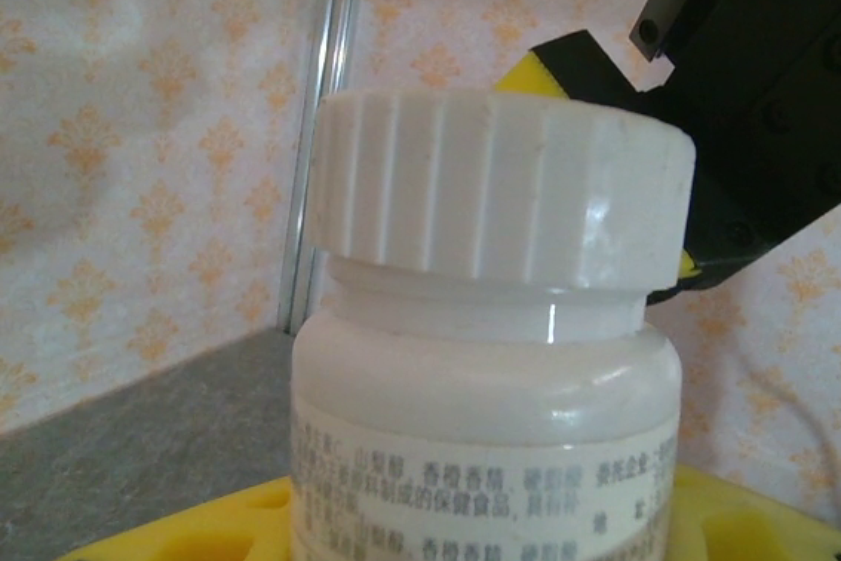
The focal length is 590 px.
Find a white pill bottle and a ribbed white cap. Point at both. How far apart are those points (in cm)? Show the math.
White pill bottle: pixel (482, 435), depth ≈ 5.3 cm
Ribbed white cap: pixel (497, 190), depth ≈ 5.3 cm
Offset in the image plane ≈ 2.2 cm
Depth offset = 5.3 − 5.3 = 0.0 cm
Straight-line distance = √(offset in the image plane² + depth offset²) = √(2.2² + 0.0²) = 2.2 cm
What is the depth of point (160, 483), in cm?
42.6
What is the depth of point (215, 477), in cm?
44.4
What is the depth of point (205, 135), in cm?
55.5
